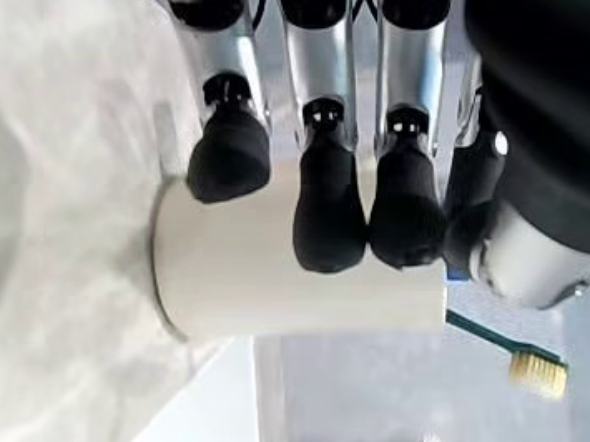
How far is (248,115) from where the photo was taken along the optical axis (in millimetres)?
139

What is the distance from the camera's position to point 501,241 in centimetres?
10.1

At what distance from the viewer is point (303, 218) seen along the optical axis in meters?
0.138

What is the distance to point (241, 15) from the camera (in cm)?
12.8

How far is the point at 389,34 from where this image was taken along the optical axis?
0.410ft

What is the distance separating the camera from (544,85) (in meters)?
0.058

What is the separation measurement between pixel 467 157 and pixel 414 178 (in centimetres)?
1.8

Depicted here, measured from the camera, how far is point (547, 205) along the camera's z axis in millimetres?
77

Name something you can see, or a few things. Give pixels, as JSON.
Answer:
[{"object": "toothbrush", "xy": [514, 351]}]

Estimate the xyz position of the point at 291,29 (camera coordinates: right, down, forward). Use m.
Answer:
(-0.001, -0.051, 0.136)

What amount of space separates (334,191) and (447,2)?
0.056 meters

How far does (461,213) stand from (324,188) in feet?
0.121

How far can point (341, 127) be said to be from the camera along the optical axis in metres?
0.153

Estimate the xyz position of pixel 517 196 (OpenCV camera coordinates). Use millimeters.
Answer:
(38, -4, 83)
